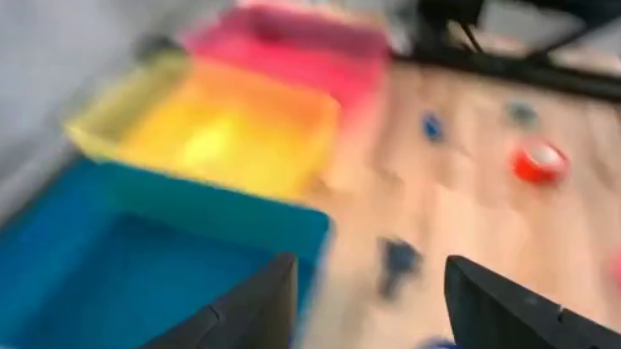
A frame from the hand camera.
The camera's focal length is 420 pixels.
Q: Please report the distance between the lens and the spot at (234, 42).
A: 67.6 centimetres
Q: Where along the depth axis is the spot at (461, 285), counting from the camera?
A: 9.1 centimetres
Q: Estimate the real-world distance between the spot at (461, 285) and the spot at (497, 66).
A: 56.6 centimetres
